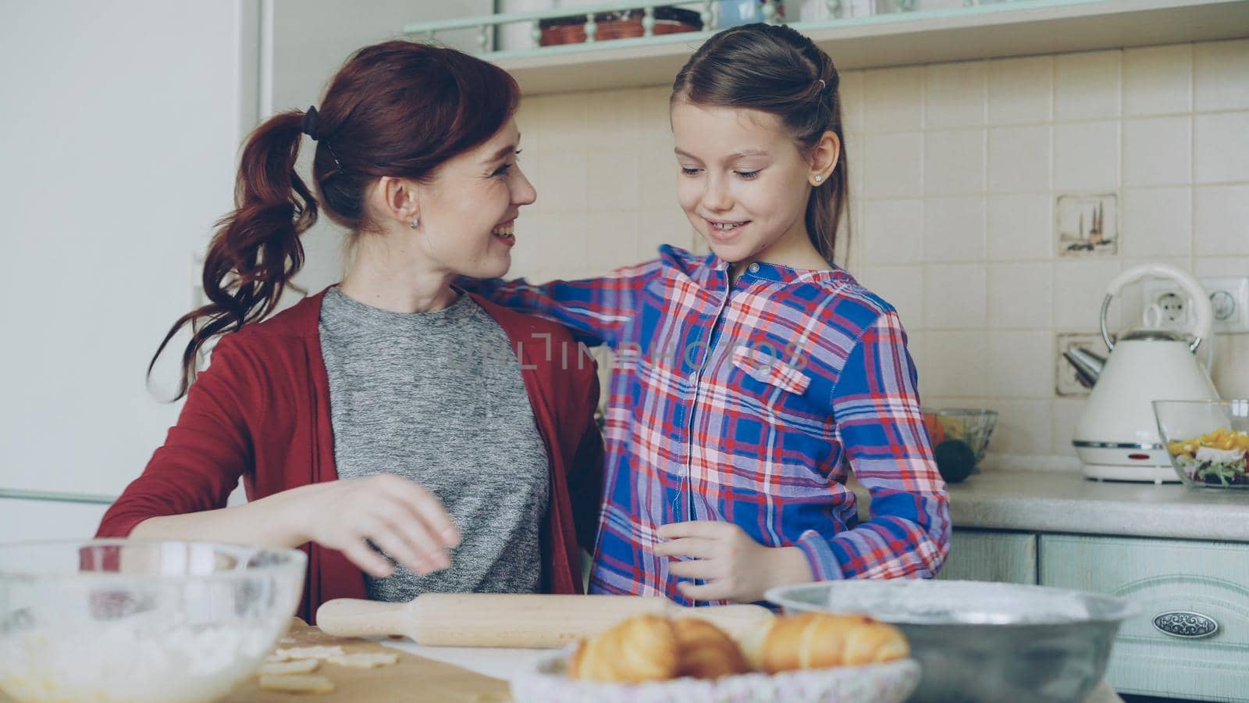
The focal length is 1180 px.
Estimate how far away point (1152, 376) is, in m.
1.718
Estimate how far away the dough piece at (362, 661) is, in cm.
77.7
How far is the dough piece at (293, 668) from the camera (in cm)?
74.7
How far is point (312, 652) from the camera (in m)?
0.793
